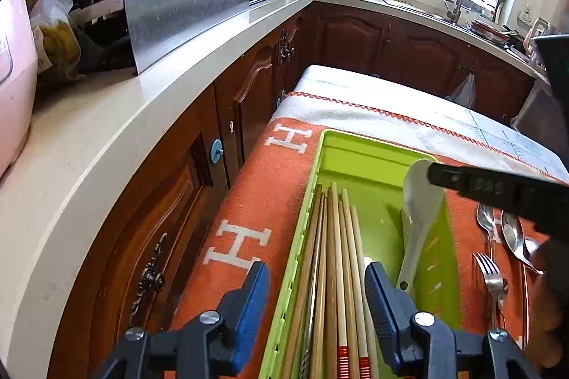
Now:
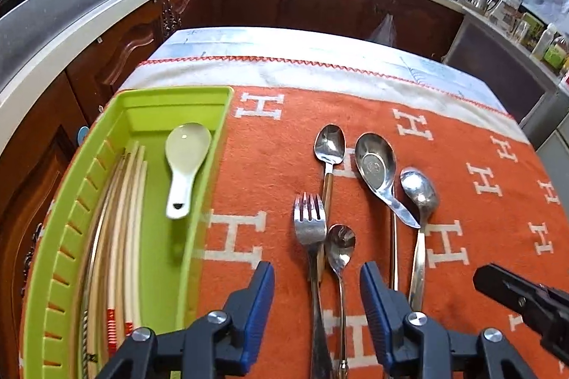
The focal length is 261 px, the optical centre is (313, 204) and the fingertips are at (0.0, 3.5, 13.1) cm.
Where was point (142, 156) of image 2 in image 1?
[347, 199]
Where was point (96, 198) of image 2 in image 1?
[306, 234]
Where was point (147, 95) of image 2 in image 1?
[345, 139]
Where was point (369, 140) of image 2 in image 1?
[506, 214]
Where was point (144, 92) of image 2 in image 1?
[342, 135]
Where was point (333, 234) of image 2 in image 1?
[500, 284]
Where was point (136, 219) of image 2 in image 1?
[359, 263]
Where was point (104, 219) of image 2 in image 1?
[320, 257]
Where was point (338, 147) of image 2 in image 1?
[490, 218]
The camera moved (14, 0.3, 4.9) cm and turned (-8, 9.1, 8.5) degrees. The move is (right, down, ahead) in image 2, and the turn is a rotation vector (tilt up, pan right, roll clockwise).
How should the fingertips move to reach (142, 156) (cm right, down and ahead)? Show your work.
In image 1: (347, 199)
Lens distortion: too large to triangulate
Depth ≈ 18.9 cm
Right of the camera ≈ -14.9 cm
Down from the camera ≈ -4.2 cm
From the fingertips = (right, down, depth) − fingertips = (-14.9, -4.2, 18.9) − (0.0, 3.5, 13.1) = (-14.9, -7.7, 5.8) cm
Between the fingers? no
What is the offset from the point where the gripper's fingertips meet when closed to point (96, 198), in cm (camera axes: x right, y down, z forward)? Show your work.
In image 1: (306, 234)
Lens distortion: too large to triangulate
Depth ≈ 15.8 cm
Right of the camera ≈ -17.7 cm
Down from the camera ≈ -0.5 cm
From the fingertips = (right, down, depth) − fingertips = (-17.7, -0.5, 15.8) − (0.0, 3.5, 13.1) = (-17.7, -4.0, 2.7) cm
Between the fingers? no
